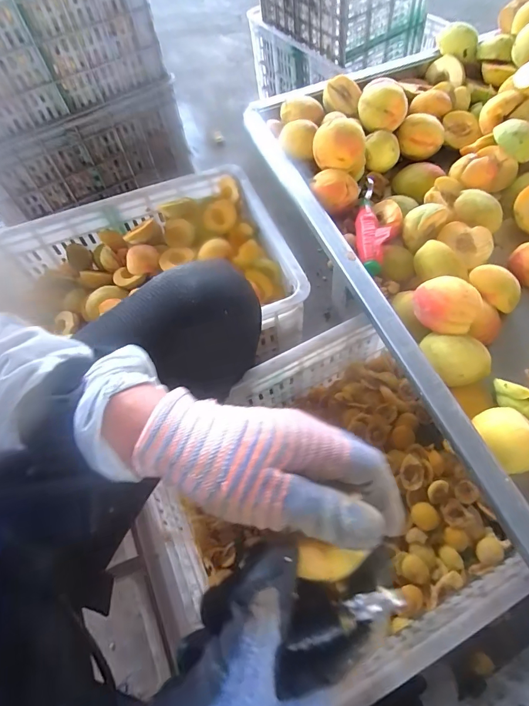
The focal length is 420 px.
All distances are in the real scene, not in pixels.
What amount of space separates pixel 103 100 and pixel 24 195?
298 mm

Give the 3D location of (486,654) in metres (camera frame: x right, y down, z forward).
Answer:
(0.325, 0.435, 0.643)

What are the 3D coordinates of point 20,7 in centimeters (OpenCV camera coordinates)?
(-45.4, -64.2, 73.6)

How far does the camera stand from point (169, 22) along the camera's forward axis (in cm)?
180.8

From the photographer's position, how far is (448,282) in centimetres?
39.2

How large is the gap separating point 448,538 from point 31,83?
3.715 feet

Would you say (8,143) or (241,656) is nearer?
(241,656)

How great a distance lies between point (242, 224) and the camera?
0.792 m

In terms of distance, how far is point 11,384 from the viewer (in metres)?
0.250

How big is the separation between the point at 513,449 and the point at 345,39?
100.8 cm

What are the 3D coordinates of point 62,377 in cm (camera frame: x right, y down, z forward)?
(-11.9, 1.3, 25.4)

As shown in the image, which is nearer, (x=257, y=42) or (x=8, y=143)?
(x=8, y=143)

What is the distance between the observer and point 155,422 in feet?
0.762

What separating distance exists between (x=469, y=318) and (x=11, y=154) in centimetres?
104.4

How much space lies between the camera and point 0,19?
2.411 feet

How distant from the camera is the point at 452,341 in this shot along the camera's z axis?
0.381 metres

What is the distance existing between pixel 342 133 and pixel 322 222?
0.371 ft

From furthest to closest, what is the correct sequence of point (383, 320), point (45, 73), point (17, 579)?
point (45, 73) → point (383, 320) → point (17, 579)

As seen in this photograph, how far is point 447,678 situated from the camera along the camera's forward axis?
590mm

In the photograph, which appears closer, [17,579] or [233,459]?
[233,459]

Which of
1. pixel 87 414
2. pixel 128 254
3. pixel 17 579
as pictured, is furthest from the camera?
pixel 128 254

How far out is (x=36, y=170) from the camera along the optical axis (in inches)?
38.65

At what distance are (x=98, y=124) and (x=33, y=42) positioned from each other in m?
0.188
